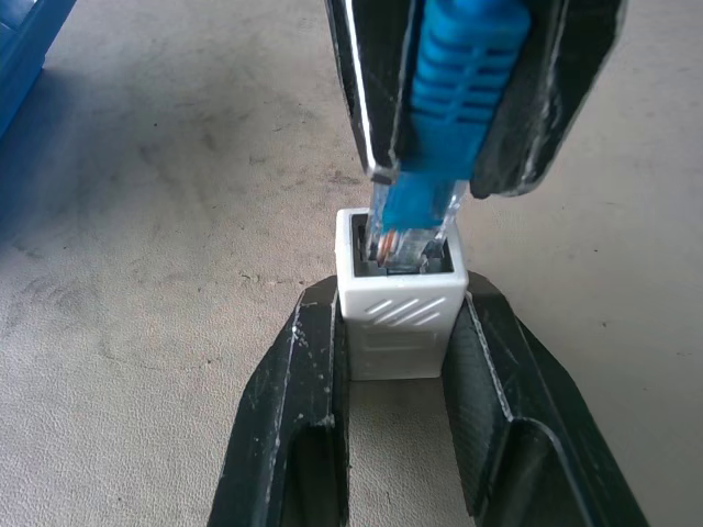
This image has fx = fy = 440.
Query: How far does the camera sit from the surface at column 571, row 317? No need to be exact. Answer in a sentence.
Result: The surface at column 571, row 317 has a depth from the camera of 94mm.
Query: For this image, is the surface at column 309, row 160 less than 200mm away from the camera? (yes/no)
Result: yes
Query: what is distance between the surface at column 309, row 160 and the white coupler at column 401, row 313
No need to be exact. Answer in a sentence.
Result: The white coupler at column 401, row 313 lies at a distance from the surface at column 309, row 160 of about 66mm.
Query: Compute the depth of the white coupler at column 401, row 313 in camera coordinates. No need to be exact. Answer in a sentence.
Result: The range from the camera to the white coupler at column 401, row 313 is 78mm.
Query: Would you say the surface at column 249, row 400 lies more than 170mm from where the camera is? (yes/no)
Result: no
